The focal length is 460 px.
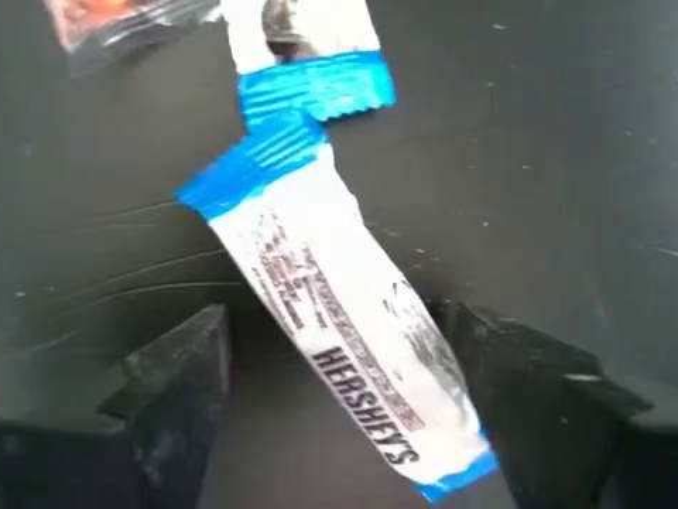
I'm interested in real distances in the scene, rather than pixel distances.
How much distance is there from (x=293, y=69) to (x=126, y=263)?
57 millimetres

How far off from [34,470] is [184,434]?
3.9 cm

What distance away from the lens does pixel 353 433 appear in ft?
0.378

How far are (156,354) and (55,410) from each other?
0.019 metres

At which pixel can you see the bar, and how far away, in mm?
[338,347], 100 mm

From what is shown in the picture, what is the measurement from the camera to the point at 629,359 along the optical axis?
0.432 feet

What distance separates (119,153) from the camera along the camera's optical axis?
0.097 meters

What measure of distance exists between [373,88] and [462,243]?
0.043 m

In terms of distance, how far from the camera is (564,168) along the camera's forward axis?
0.402 ft

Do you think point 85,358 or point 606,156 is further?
point 606,156

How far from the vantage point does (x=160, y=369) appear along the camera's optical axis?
70 mm

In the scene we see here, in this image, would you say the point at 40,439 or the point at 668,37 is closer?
the point at 40,439

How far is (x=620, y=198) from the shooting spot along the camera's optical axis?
127mm

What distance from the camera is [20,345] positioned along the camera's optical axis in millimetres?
95

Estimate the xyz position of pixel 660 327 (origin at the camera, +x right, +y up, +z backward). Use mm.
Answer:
(86, -20, -133)

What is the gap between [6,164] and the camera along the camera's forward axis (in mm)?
91

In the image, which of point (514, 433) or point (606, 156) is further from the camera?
point (606, 156)

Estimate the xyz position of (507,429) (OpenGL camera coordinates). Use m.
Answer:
(0.031, -0.032, -0.088)
